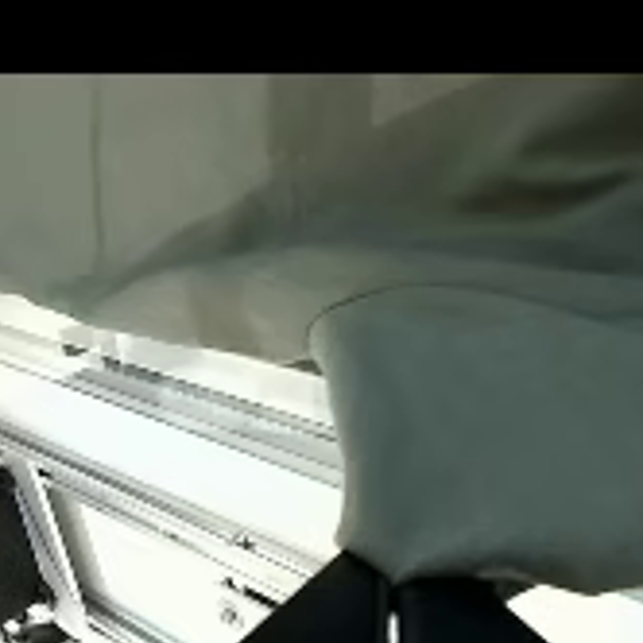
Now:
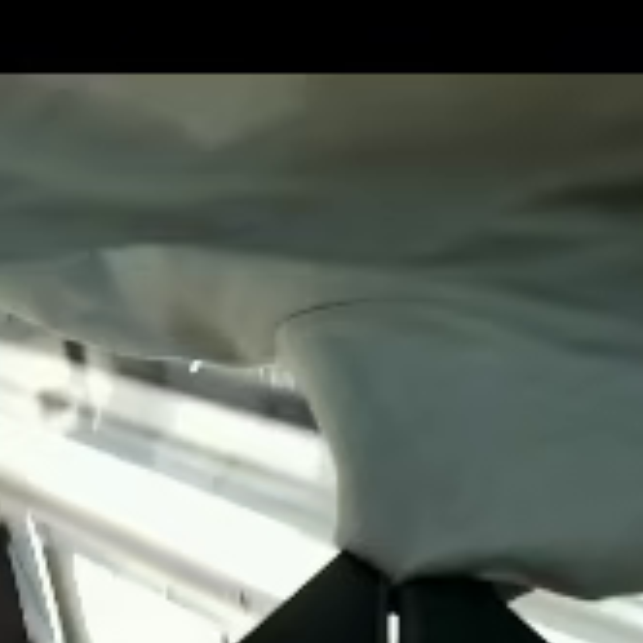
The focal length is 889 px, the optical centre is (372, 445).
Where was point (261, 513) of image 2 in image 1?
[258, 455]
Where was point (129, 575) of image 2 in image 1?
[133, 518]
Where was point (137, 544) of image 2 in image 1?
[138, 487]
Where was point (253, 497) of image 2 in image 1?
[249, 439]
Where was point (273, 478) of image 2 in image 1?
[267, 418]
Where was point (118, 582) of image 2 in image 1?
[123, 525]
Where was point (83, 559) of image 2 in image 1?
[87, 502]
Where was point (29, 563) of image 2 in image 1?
[35, 506]
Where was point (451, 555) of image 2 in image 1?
moved
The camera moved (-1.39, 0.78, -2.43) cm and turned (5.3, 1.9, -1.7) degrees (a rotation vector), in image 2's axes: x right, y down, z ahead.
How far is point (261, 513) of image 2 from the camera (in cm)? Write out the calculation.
Match in image 1: (258, 455)
Lens distortion: small
Without the rotation = (258, 455) rotated by (-5.3, -1.9, 1.7) degrees = (226, 534)
Shift in x = 226 − 261 = -35 px
Pixels from centre = 226 − 372 = -146 px
Depth = (focal length × move right − pixels from centre × move ahead) / shift = (889 × (-1.39) − (-146) × (-2.43)) / (-35) = (-1235.71 − 354.78) / (-35) = -1590.49 / (-35) = 45.4 cm
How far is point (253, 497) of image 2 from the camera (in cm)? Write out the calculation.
Match in image 1: (249, 439)
Lens distortion: small
Without the rotation = (249, 439) rotated by (-5.3, -1.9, 1.7) degrees = (217, 517)
Shift in x = 217 − 253 = -36 px
Pixels from centre = 217 − 372 = -155 px
Depth = (focal length × move right − pixels from centre × move ahead) / shift = (889 × (-1.39) − (-155) × (-2.43)) / (-36) = (-1235.71 − 376.65) / (-36) = -1612.36 / (-36) = 44.8 cm
